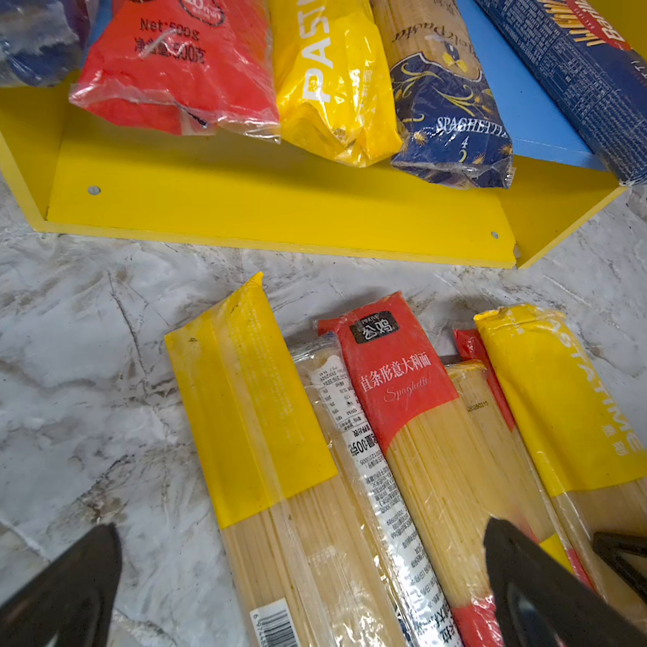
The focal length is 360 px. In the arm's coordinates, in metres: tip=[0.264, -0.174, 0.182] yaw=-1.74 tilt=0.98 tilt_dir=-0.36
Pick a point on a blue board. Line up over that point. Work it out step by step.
Blue board: at (544, 136)
Spot straight below the gripper: (232, 550)
Error right in the picture ≈ 0.203 m
Error up in the picture ≈ 0.265 m
Picture right, in the arm's axes = (cos(yaw), sin(yaw)) = (cos(-1.74), sin(-1.74)) = (-0.168, -0.986)
Picture up, in the arm's axes = (-sin(yaw), cos(yaw)) = (0.986, -0.168)
Move = error right × picture right + error up × picture up = 0.203 × (-0.168, -0.986) + 0.265 × (0.986, -0.168) = (0.227, -0.245) m
Target = tip + move = (0.264, -0.174) + (0.227, -0.245) = (0.491, -0.419) m
Length of the move = √(0.227² + (-0.245)²) = 0.334 m
Lined up already (within 0.02 m)? 0.334 ≥ 0.02, so no
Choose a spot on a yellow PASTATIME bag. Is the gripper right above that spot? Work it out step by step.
Yellow PASTATIME bag: at (335, 102)
Spot straight below the gripper: (232, 550)
Error right in the picture ≈ 0.017 m
Error up in the picture ≈ 0.189 m
Picture right, in the arm's axes = (cos(yaw), sin(yaw)) = (cos(-1.74), sin(-1.74)) = (-0.168, -0.986)
Picture up, in the arm's axes = (-sin(yaw), cos(yaw)) = (0.986, -0.168)
Move = error right × picture right + error up × picture up = 0.017 × (-0.168, -0.986) + 0.189 × (0.986, -0.168) = (0.183, -0.049) m
Target = tip + move = (0.264, -0.174) + (0.183, -0.049) = (0.447, -0.223) m
Length of the move = √(0.183² + (-0.049)²) = 0.189 m
Lined up (within 0.02 m)? 0.189 ≥ 0.02, so no
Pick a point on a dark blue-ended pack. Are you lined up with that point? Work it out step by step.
Dark blue-ended pack: at (637, 124)
Spot straight below the gripper: (232, 550)
Error right in the picture ≈ 0.250 m
Error up in the picture ≈ 0.252 m
Picture right, in the arm's axes = (cos(yaw), sin(yaw)) = (cos(-1.74), sin(-1.74)) = (-0.168, -0.986)
Picture up, in the arm's axes = (-sin(yaw), cos(yaw)) = (0.986, -0.168)
Move = error right × picture right + error up × picture up = 0.250 × (-0.168, -0.986) + 0.252 × (0.986, -0.168) = (0.206, -0.289) m
Target = tip + move = (0.264, -0.174) + (0.206, -0.289) = (0.470, -0.463) m
Length of the move = √(0.206² + (-0.289)²) = 0.355 m
Lined up (within 0.02 m)? 0.355 ≥ 0.02, so no
